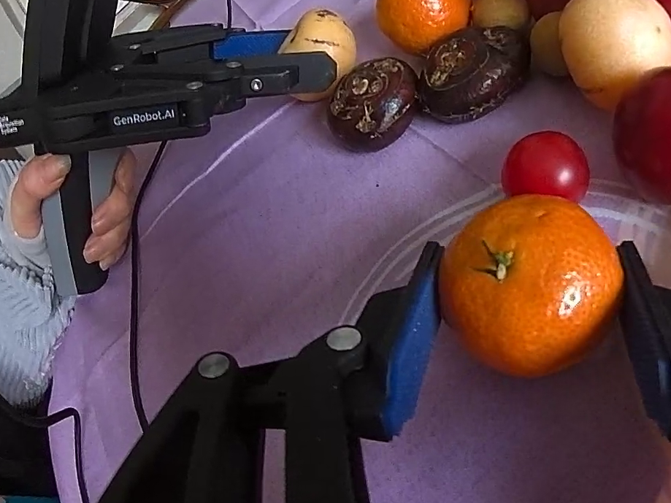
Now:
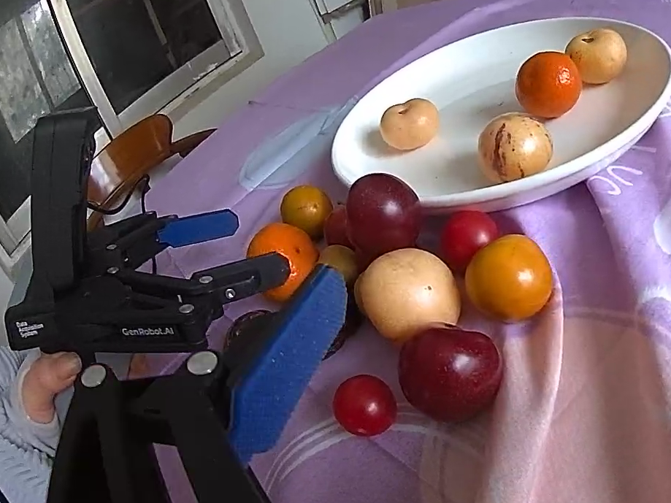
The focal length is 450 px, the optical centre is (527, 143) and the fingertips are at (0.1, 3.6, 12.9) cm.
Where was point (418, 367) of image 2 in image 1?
[651, 116]
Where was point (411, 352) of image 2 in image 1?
[641, 97]
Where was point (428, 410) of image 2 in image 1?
[650, 179]
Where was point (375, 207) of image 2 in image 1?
out of view
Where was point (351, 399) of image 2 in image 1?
[533, 158]
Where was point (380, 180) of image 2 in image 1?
out of view
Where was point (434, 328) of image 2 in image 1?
out of view
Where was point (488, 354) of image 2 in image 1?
out of view
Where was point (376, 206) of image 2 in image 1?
out of view
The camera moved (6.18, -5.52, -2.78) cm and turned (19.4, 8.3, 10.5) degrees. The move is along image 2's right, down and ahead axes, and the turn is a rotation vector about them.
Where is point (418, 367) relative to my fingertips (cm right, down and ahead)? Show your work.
Match in image 1: (651, 116)
Lens distortion: too large to triangulate
Estimated depth: about 14.8 cm
Right of the camera: about -4.0 cm
Down from the camera: about 8.3 cm
From the fingertips = (right, down, depth) - fingertips = (-4.0, 8.3, 14.8) - (0.1, 3.6, 12.9) = (-4.1, 4.7, 1.9) cm
Would the fingertips close on that exact spot? no
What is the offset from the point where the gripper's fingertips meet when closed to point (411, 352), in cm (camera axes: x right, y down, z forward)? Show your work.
Match in image 1: (641, 97)
Lens distortion: too large to triangulate
Estimated depth: about 15.3 cm
Right of the camera: about -4.4 cm
Down from the camera: about 7.9 cm
From the fingertips = (right, down, depth) - fingertips = (-4.4, 7.9, 15.3) - (0.1, 3.6, 12.9) = (-4.5, 4.3, 2.4) cm
Would the fingertips close on that exact spot? no
